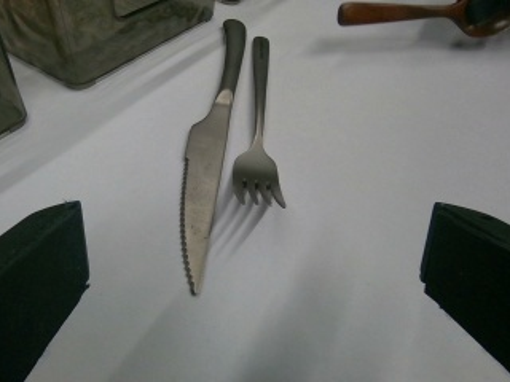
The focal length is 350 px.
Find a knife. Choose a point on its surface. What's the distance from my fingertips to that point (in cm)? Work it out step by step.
Where the fingertips would meet: pixel (252, 213), depth ≈ 11.4 cm
Knife: pixel (207, 137), depth ≈ 19.0 cm
Forward = object depth - fingertip depth = 19.0 - 11.4 = 7.6 cm
Right of the fingertips ≈ -1.8 cm
Down from the fingertips ≈ -3.7 cm
Straight-line distance = sqrt(forward^2 + right^2 + down^2) = sqrt(7.6^2 + (-1.8)^2 + (-3.7)^2) = 8.6 cm
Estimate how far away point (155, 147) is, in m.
0.18
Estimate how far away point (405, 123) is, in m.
0.23
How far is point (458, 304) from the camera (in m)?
0.07
